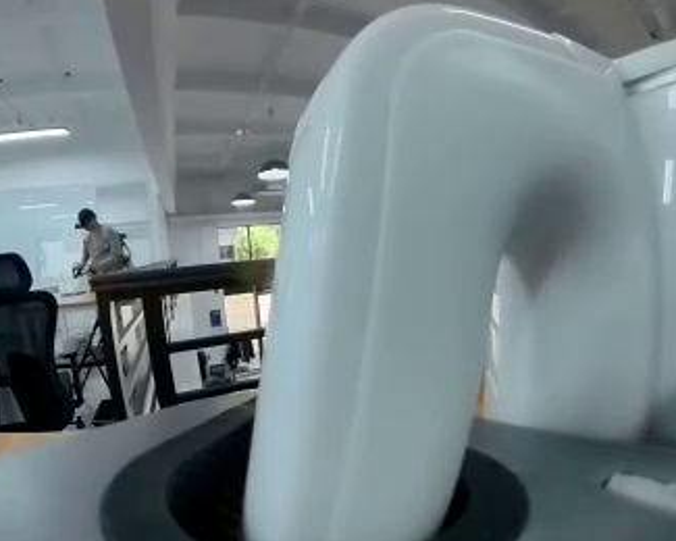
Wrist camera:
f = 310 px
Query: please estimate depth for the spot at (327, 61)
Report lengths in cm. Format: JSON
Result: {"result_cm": 398}
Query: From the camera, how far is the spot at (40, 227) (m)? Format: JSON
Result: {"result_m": 3.86}
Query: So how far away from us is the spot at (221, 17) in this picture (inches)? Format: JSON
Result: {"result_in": 102}
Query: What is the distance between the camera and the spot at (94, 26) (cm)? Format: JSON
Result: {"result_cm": 229}
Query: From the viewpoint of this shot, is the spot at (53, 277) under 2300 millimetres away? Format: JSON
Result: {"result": false}
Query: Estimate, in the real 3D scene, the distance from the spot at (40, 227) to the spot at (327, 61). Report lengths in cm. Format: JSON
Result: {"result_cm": 535}
